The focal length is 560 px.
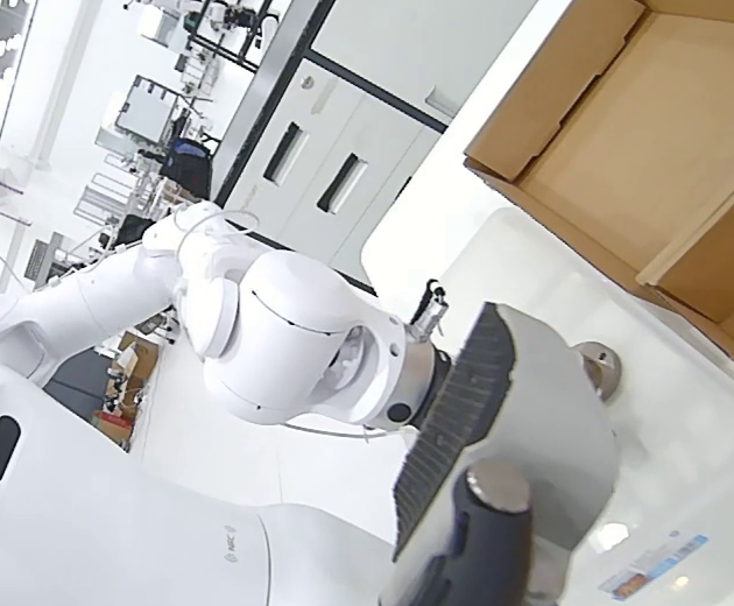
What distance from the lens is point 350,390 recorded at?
37.6cm

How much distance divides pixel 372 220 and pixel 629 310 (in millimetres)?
754

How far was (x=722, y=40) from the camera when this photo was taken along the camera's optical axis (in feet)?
1.812

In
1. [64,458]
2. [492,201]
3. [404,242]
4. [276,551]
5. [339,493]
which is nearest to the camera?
[64,458]

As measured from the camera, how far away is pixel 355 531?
22.82 inches

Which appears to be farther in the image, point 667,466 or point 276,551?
point 276,551

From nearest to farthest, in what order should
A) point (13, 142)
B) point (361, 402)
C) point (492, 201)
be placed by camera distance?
point (361, 402) → point (492, 201) → point (13, 142)

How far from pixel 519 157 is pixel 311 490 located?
1.945 m

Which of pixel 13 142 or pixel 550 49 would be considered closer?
pixel 550 49

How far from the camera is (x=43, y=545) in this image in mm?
362

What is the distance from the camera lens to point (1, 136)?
581.6 cm

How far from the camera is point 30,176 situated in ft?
19.719

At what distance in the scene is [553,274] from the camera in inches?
23.39

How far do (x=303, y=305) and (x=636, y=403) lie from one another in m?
0.278

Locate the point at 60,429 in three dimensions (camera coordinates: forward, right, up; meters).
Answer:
(0.449, -0.274, -0.115)

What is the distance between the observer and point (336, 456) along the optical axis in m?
2.299

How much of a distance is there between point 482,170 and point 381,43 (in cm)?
47.6

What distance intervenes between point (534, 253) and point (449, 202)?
223mm

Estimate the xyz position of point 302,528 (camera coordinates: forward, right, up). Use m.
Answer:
(0.535, -0.063, -0.218)

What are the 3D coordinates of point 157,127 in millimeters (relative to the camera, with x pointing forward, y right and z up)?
(5382, -2104, 1782)

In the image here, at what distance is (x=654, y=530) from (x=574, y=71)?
45.6cm

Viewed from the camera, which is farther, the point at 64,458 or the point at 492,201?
the point at 492,201

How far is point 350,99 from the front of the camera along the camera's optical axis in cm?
106.6
